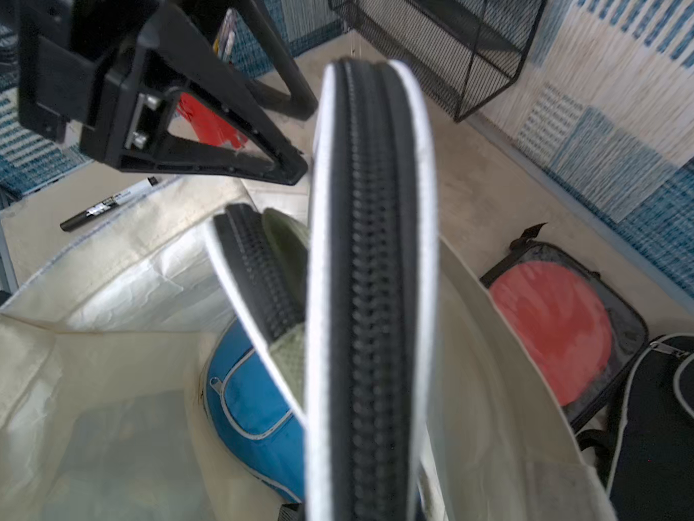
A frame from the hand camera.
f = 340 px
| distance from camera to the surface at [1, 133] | 55.0 cm |
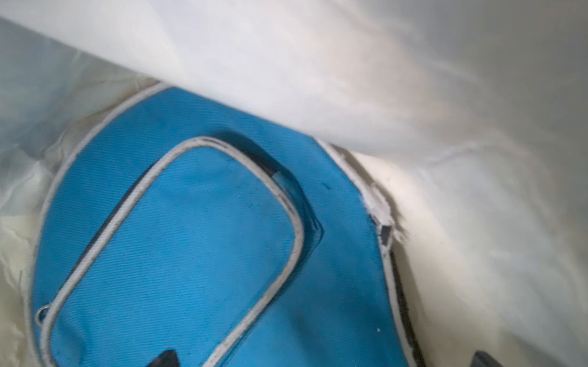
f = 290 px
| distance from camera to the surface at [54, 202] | 17.8 cm |
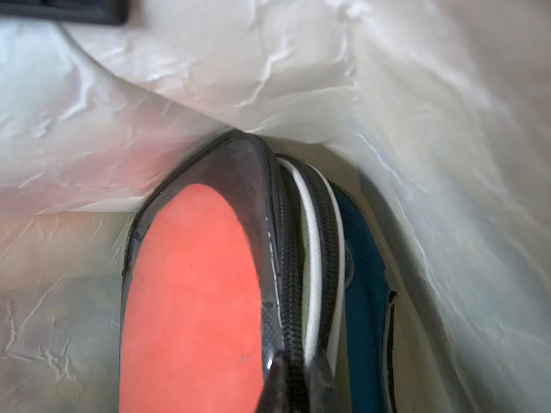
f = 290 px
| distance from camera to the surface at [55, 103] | 9.1 cm |
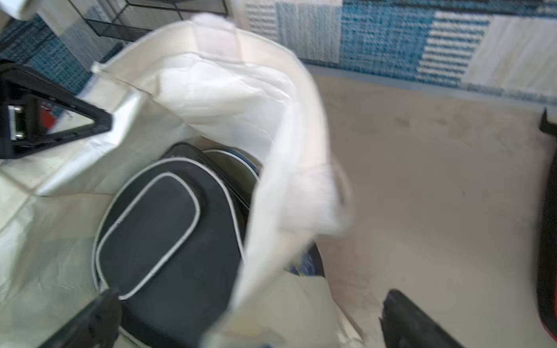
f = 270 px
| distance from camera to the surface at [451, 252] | 35.9 cm |
